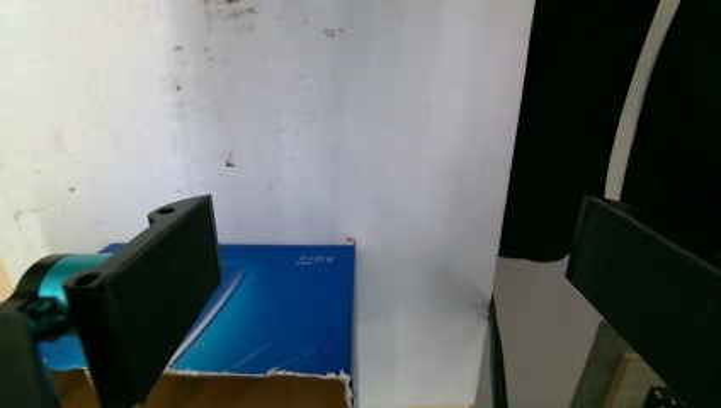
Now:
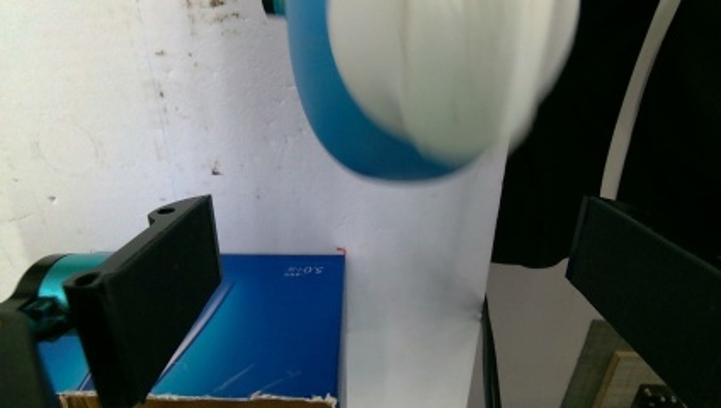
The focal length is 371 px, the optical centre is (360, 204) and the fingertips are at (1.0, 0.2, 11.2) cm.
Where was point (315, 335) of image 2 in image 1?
[328, 319]
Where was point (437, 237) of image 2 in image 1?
[444, 231]
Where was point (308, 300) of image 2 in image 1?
[320, 286]
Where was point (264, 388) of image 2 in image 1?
[280, 365]
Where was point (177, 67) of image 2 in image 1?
[194, 61]
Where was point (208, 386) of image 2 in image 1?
[226, 363]
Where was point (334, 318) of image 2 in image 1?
[345, 305]
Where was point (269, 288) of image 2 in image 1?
[281, 275]
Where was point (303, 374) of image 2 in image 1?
[317, 353]
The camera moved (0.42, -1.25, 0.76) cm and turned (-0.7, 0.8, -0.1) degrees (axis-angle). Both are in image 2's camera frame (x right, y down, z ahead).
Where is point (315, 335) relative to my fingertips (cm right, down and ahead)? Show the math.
Match in image 1: (328, 319)
Lens distortion: small
With the camera's turn undone = (328, 319) rotated by (0.7, -0.8, 0.1) degrees = (323, 314)
Shift in y = 314 - 335 = -21 px
Pixels from centre = 314 - 204 = 110 px
Depth = (focal length · move down - pixels from centre · move ahead) / shift = (371 · (-1.25) - 110 · 0.76) / (-21) = (-463.75 - 83.6) / (-21) = -547.35 / (-21) = 26.1 cm
Right of the camera = (x - centre x) · depth / focal length = (315 - 360) · 26.1 / 371 = -3.2 cm
Down from the camera = (y - centre y) · depth / focal length = (335 - 204) · 26.1 / 371 = 9.2 cm
Offset = (right, down, depth) - fingertips = (-3.2, 9.2, 26.1) - (1.0, 0.2, 11.2) = (-4.2, 9.0, 14.9) cm
Would closing now pinch that exact spot? no
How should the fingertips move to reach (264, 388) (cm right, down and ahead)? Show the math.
Match in image 1: (280, 365)
Lens distortion: small
With the camera's turn undone = (280, 365) rotated by (0.7, -0.8, 0.1) degrees = (275, 360)
Shift in y = 360 - 388 = -28 px
Pixels from centre = 360 - 204 = 156 px
Depth = (focal length · move down - pixels from centre · move ahead) / shift = (371 · (-1.25) - 156 · 0.76) / (-28) = (-463.75 - 118.56) / (-28) = -582.31 / (-28) = 20.8 cm
Right of the camera = (x - centre x) · depth / focal length = (264 - 360) · 20.8 / 371 = -5.4 cm
Down from the camera = (y - centre y) · depth / focal length = (388 - 204) · 20.8 / 371 = 10.3 cm
Offset = (right, down, depth) - fingertips = (-5.4, 10.3, 20.8) - (1.0, 0.2, 11.2) = (-6.4, 10.1, 9.6) cm
Would closing now pinch that exact spot? no
